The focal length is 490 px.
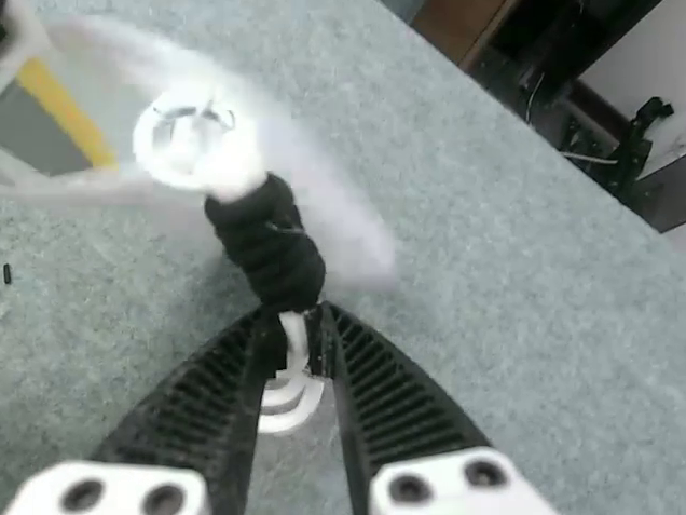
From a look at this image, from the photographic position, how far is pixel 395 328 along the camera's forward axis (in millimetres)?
348

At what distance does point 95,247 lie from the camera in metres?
0.30

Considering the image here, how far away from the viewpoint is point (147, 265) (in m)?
0.31

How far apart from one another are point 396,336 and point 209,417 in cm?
26.2

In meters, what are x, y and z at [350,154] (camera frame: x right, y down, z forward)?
(0.006, -0.083, 0.396)

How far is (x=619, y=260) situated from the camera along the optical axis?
1.440 ft

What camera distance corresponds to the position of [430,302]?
365 mm

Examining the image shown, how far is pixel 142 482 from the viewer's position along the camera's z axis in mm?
73

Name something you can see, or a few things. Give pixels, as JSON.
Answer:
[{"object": "black-wrapped link", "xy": [268, 246]}]

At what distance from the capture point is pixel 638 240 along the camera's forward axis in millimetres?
456

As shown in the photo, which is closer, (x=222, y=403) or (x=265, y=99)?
(x=222, y=403)

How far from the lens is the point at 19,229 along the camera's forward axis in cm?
29.4

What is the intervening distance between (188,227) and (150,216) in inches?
0.98

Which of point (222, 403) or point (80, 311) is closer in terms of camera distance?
point (222, 403)

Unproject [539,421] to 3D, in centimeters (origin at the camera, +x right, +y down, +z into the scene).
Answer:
(14.0, 11.7, 35.3)

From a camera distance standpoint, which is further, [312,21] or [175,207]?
[312,21]

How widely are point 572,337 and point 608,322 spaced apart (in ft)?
0.14

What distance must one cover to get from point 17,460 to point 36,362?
0.167 feet
